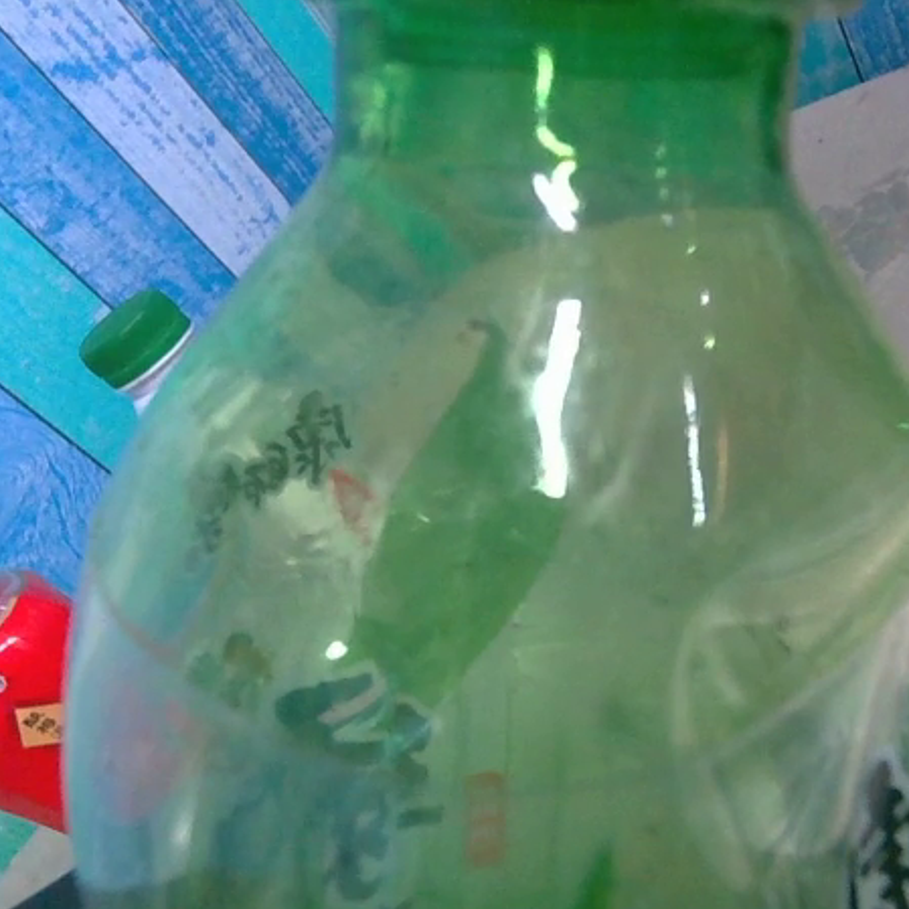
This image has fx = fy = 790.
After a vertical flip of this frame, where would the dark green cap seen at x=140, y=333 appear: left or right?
left

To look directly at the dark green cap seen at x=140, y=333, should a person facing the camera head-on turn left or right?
right

